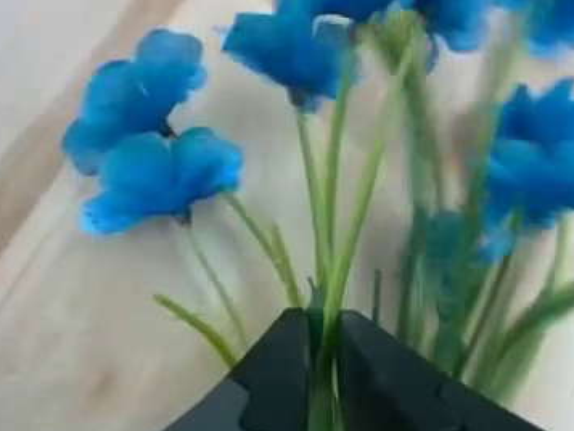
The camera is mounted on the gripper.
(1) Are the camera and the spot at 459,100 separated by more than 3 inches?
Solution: Yes
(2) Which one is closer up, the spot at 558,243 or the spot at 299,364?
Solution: The spot at 299,364
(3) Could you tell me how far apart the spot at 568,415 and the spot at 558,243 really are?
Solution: 2.2 inches
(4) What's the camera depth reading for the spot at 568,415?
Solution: 6.5 inches
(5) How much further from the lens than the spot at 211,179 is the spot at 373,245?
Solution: 0.9 inches
